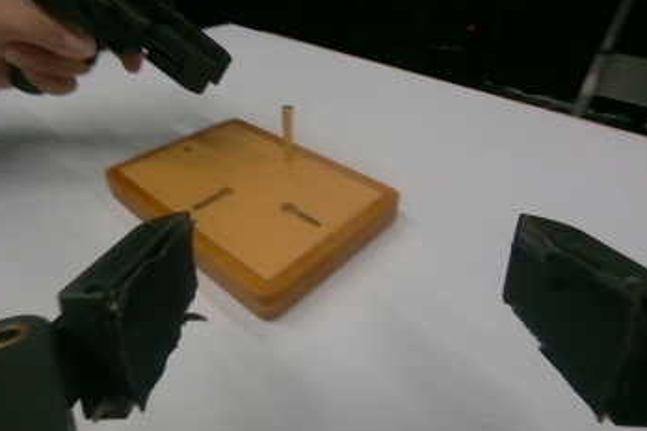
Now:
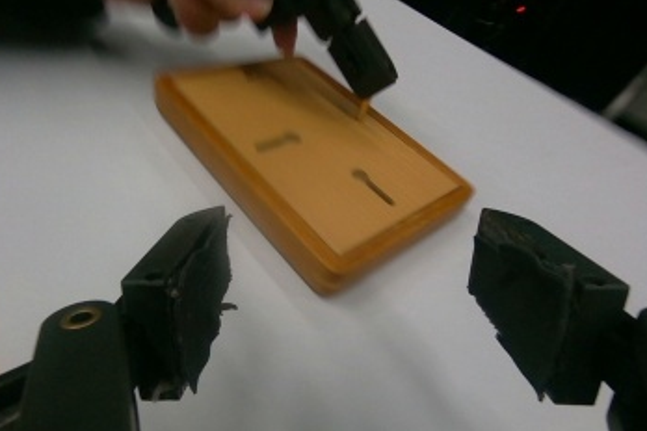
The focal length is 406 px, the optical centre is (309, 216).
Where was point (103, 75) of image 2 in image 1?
[63, 179]
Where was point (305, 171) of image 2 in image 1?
[237, 216]
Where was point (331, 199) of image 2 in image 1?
[261, 234]
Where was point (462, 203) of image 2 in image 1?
[393, 209]
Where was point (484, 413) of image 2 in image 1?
[429, 394]
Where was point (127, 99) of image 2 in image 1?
[85, 193]
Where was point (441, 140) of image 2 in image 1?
[375, 161]
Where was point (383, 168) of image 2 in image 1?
[310, 196]
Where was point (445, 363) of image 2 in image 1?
[388, 356]
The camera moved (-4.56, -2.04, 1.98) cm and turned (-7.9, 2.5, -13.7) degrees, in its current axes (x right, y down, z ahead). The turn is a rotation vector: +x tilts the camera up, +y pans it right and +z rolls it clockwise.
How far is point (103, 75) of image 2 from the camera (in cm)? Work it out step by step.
Match in image 1: (63, 179)
Lens distortion: small
Without the rotation = (63, 179) rotated by (7.9, -2.5, 13.7) degrees = (53, 56)
Parallax in x = 53 - 103 = -50 px
Pixels from centre = 53 - 309 = -256 px
Depth = (focal length · move right - pixels from centre · move ahead) / parallax = (406 · (-4.56) - (-256) · 1.98) / (-50) = (-1851.36 - (-506.88)) / (-50) = -1344.48 / (-50) = 26.9 cm
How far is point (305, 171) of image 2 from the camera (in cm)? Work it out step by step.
Match in image 1: (237, 216)
Lens distortion: small
Without the rotation = (237, 216) rotated by (7.9, -2.5, 13.7) degrees = (227, 140)
Parallax in x = 227 - 305 = -78 px
Pixels from centre = 227 - 309 = -82 px
Depth = (focal length · move right - pixels from centre · move ahead) / parallax = (406 · (-4.56) - (-82) · 1.98) / (-78) = (-1851.36 - (-162.36)) / (-78) = -1689 / (-78) = 21.7 cm
